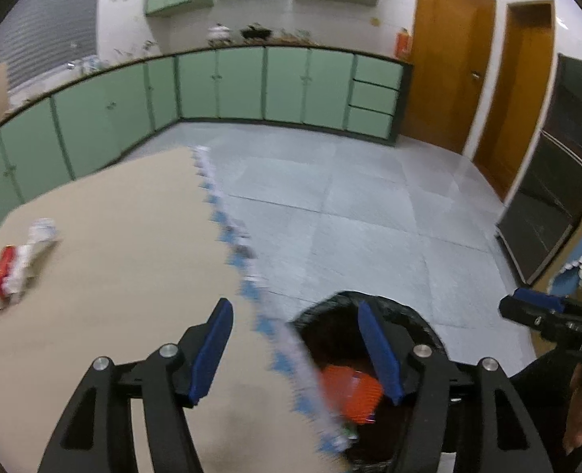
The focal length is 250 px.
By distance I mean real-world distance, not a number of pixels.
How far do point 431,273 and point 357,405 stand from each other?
0.69m

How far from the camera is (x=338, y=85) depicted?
68.16 inches

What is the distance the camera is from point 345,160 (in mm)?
1641

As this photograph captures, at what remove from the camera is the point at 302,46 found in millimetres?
1559

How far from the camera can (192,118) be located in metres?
2.21

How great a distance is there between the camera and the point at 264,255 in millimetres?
947

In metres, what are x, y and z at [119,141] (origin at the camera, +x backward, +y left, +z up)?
(-1.526, 1.371, 0.768)

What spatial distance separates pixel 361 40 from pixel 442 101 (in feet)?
3.45

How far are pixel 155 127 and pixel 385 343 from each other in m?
2.50

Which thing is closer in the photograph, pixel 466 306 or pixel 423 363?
pixel 423 363

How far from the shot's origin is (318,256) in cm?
95.9

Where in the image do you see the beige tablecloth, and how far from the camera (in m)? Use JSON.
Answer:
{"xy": [126, 260], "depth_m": 0.225}

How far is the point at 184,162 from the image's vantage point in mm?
385

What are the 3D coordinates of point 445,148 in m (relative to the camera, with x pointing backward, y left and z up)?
(-2.276, -1.735, 1.010)

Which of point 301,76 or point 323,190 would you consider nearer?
point 323,190

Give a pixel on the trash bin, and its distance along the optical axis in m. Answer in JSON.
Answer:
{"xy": [415, 321], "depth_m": 0.422}

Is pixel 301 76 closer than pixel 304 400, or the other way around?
pixel 304 400

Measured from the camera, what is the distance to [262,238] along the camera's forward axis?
101.6 centimetres

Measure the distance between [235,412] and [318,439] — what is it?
6.0 cm
